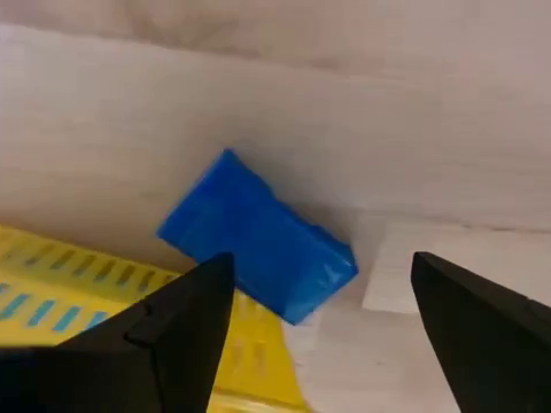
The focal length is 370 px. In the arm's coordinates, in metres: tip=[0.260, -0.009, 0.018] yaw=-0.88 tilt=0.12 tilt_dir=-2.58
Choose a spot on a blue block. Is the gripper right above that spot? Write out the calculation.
Blue block: at (262, 246)
Going straight down, the gripper lands at: (327, 243)
Error right in the picture ≈ -0.021 m
Error up in the picture ≈ 0.000 m
Picture right, in the arm's axes = (cos(yaw), sin(yaw)) = (cos(-0.88), sin(-0.88)) = (0.637, -0.771)
Picture up, in the arm's axes = (-sin(yaw), cos(yaw)) = (0.771, 0.637)
Move = error right × picture right + error up × picture up = -0.021 × (0.637, -0.771) + 0.000 × (0.771, 0.637) = (-0.013, 0.016) m
Goal = tip + move = (0.260, -0.009) + (-0.013, 0.016) = (0.247, 0.007) m
Distance to move = √((-0.013)² + 0.016²) = 0.021 m
Lined up (within 0.02 m)? 0.021 ≥ 0.02, so no
